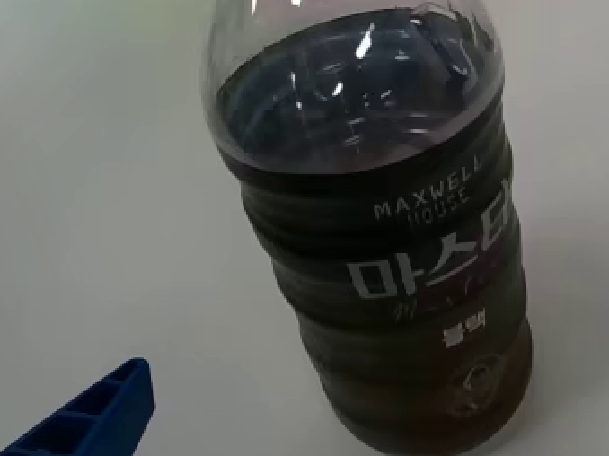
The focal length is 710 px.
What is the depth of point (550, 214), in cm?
28.8
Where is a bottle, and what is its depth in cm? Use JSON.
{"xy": [358, 105], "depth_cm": 13.9}
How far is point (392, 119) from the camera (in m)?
0.141
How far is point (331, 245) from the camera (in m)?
0.157
